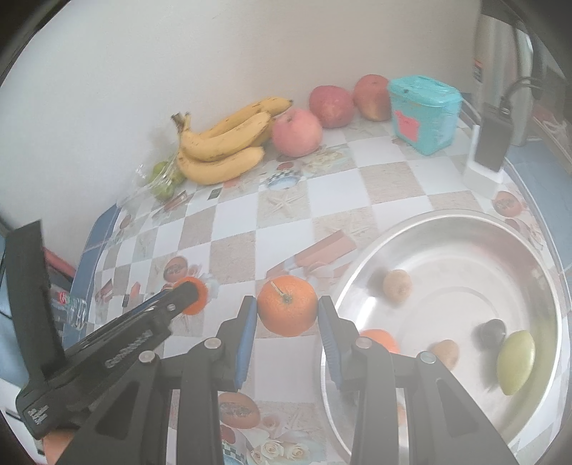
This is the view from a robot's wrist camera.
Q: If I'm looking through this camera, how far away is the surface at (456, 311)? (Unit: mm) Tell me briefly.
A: Roughly 139 millimetres from the viewpoint.
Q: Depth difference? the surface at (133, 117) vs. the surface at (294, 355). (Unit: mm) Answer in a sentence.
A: That's about 165 millimetres.
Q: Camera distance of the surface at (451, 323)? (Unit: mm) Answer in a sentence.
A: It's about 137 millimetres away.
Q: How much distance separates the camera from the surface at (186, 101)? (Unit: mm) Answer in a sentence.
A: The depth is 332 millimetres.
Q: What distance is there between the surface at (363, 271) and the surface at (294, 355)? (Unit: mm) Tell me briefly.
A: Roughly 94 millimetres in a straight line.
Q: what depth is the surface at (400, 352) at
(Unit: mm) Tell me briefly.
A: Close to 144 millimetres.
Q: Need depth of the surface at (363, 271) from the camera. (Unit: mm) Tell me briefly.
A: Roughly 162 millimetres from the viewpoint.
